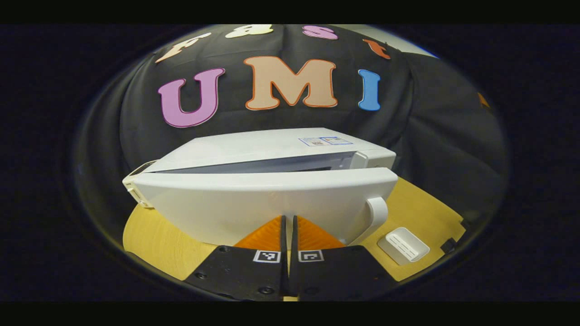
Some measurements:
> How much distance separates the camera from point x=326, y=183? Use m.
The camera is 0.127 meters from point x=326, y=183.
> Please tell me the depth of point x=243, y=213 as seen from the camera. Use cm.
About 14.0 centimeters from the camera.
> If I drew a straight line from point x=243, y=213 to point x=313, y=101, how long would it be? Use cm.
Approximately 51.2 centimeters.
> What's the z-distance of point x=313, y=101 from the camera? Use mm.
I'd say 500 millimeters.
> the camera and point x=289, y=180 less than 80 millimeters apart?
no
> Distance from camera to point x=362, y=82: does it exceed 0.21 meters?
yes
